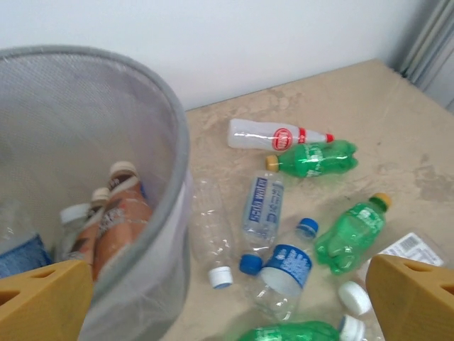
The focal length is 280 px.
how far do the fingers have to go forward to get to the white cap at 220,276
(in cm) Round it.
Still 19 cm.
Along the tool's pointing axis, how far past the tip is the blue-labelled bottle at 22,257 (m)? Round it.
0.14 m forward.
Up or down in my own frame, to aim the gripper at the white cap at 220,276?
To aim directly at the white cap at 220,276, the end effector must shift, in its own frame, down.
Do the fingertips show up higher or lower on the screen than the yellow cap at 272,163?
The fingertips are lower in the picture.
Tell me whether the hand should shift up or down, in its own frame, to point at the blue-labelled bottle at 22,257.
It's down in the gripper's frame.
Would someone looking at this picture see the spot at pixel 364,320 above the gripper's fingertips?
No.
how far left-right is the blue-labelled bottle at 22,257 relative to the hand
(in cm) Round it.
Maybe 21 cm left.
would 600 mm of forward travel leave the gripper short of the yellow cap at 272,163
No.
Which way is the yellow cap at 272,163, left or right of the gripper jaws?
I'm going with right.
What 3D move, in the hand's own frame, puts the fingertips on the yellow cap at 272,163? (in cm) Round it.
The gripper should go 8 cm right, 13 cm down and 37 cm forward.
